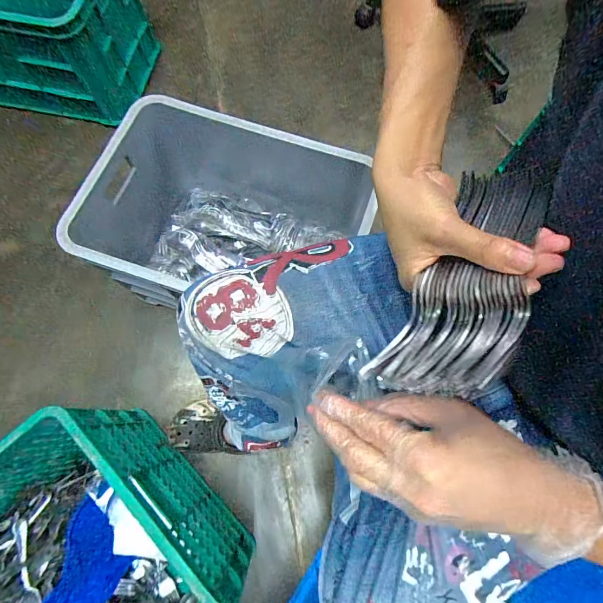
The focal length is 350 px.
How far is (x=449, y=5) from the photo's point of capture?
26.5 cm

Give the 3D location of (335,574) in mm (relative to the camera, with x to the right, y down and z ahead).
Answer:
(41, 326, 422)

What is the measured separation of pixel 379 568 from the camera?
38.7cm

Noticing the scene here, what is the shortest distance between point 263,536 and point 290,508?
8.9cm

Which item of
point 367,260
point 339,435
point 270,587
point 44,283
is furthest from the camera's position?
point 44,283

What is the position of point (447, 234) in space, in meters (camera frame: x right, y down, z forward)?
(0.103, -0.047, 0.250)

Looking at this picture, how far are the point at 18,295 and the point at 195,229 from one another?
0.47 metres

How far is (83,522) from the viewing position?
0.68m

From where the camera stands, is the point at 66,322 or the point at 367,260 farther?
the point at 66,322

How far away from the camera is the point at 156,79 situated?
1082 millimetres

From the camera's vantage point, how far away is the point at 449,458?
211mm

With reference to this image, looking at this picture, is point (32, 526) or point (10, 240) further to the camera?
point (10, 240)

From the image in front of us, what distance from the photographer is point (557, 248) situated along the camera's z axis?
23.4 cm

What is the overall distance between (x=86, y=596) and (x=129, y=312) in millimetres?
589

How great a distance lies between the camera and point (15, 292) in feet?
2.90

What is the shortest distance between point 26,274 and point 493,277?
3.440 feet

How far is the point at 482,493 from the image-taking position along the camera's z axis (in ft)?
0.69

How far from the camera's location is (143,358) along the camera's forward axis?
2.994ft

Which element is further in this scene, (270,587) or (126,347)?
(126,347)

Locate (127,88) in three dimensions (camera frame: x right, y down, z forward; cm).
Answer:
(-51.4, -62.9, 104.3)

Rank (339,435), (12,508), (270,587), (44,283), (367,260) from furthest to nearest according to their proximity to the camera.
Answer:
(44,283) → (270,587) → (12,508) → (367,260) → (339,435)

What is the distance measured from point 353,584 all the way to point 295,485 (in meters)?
0.40

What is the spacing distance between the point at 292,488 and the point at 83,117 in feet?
3.92
